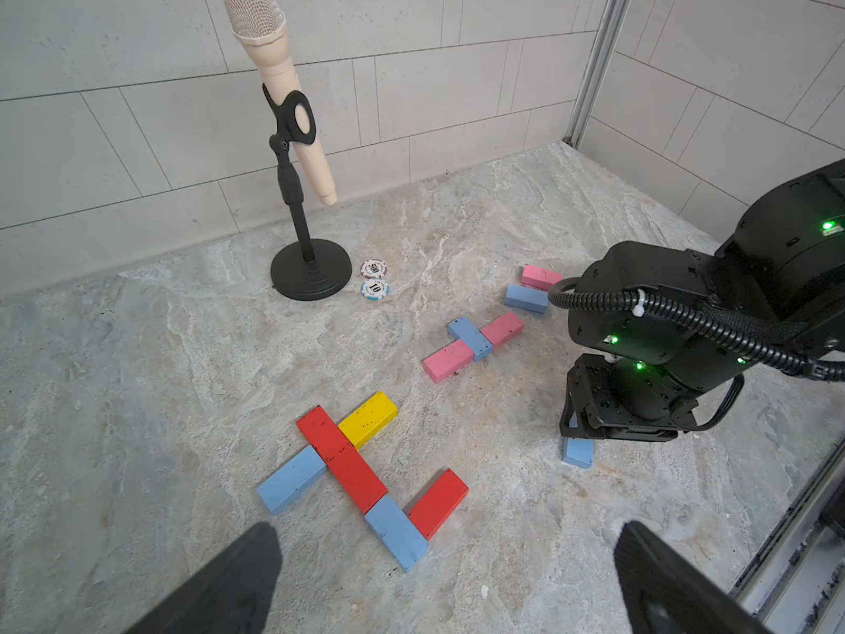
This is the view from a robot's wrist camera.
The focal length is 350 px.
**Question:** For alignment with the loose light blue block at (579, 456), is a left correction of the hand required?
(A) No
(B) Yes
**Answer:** A

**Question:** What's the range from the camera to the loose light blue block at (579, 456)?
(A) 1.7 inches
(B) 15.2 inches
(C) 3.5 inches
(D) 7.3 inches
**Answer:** B

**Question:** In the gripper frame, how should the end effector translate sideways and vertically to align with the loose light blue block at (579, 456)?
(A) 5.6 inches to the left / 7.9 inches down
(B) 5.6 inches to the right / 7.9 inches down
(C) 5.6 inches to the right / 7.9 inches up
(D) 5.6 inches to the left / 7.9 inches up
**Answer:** B

